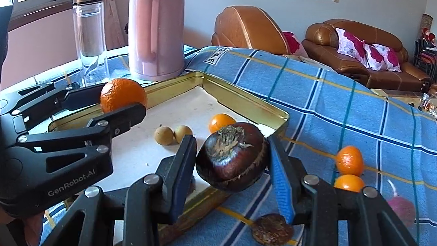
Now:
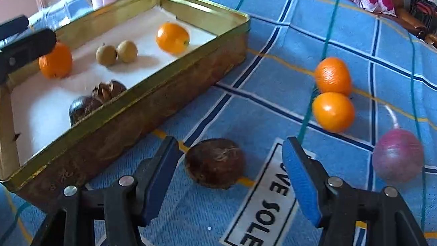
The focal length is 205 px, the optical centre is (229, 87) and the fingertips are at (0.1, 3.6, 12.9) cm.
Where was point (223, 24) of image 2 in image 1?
[263, 115]
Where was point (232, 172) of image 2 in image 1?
[287, 237]
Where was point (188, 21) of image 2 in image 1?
[230, 107]
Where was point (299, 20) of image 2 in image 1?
[322, 107]
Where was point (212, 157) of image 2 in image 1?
[274, 227]
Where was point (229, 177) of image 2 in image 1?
[284, 239]
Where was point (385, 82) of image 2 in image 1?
[389, 157]
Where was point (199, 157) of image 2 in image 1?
[265, 228]
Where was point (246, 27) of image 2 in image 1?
[286, 123]
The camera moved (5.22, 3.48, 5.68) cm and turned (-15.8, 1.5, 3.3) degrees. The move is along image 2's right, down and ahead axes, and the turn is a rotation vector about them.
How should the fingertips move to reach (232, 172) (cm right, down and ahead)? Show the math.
Same point in image 1: (287, 237)
Lens distortion: too large to triangulate
Depth by eye ≈ 11.5 cm
Right of the camera ≈ 0.2 cm
Down from the camera ≈ 5.1 cm
From the fingertips = (right, down, depth) − fingertips = (0.2, 5.1, 11.5) − (0.1, 3.6, 12.9) = (0.1, 1.5, -1.4) cm
Is that point where the fingertips would close? maybe
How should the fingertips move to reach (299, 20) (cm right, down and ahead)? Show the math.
Same point in image 1: (322, 107)
Lens distortion: too large to triangulate
Depth by eye ≈ 29.5 cm
Right of the camera ≈ 11.0 cm
Down from the camera ≈ -10.5 cm
From the fingertips = (right, down, depth) − fingertips = (11.0, -10.5, 29.5) − (0.1, 3.6, 12.9) = (10.9, -14.1, 16.6) cm
Is that point where the fingertips would close? no
